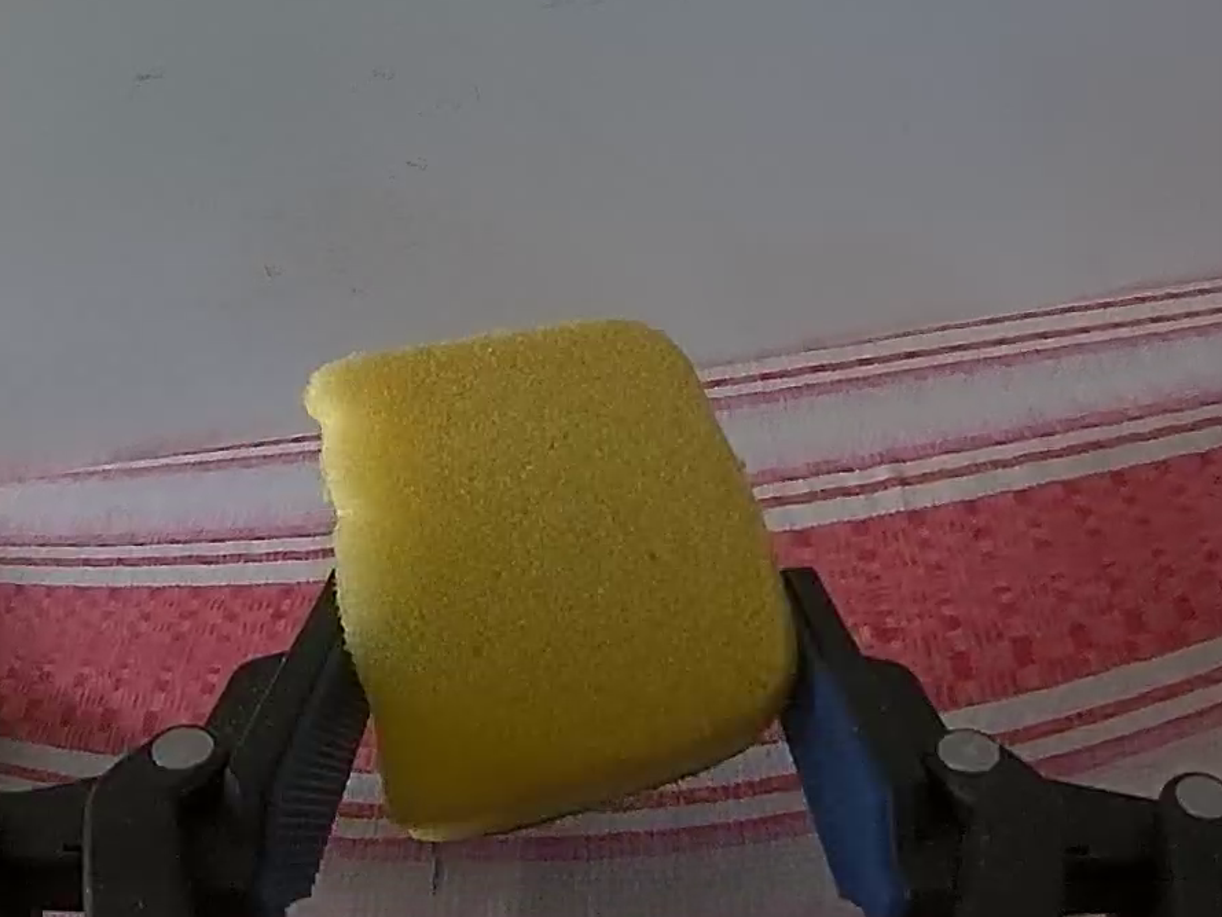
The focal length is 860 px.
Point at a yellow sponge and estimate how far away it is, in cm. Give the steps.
Location: (547, 589)
Opposite edges: (341, 616), (760, 512)
Apparent size = √((760 − 341)² + (616 − 512)²) = 432 px
True size ≈ 5.2 cm
Distance from the camera = focal length × true size ÷ apparent size = 860 × 5.2 ÷ 432 = 10.4 cm
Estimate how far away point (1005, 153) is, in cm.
20.6
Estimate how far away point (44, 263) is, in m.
0.229
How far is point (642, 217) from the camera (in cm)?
22.3
